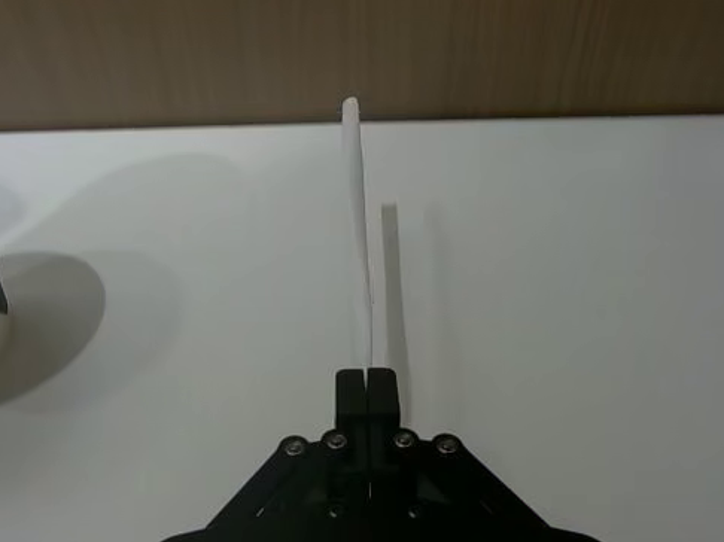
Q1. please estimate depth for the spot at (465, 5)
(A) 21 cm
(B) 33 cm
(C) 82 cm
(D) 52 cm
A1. (B) 33 cm

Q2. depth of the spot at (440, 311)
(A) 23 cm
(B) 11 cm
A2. (A) 23 cm

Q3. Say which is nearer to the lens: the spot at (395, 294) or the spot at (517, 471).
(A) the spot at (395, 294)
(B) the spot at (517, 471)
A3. (B) the spot at (517, 471)

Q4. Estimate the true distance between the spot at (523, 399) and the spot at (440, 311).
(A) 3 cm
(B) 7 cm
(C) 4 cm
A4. (C) 4 cm

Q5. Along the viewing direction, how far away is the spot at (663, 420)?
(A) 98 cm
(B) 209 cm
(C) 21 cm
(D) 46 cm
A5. (C) 21 cm

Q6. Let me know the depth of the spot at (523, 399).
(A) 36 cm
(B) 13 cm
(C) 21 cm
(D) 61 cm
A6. (C) 21 cm

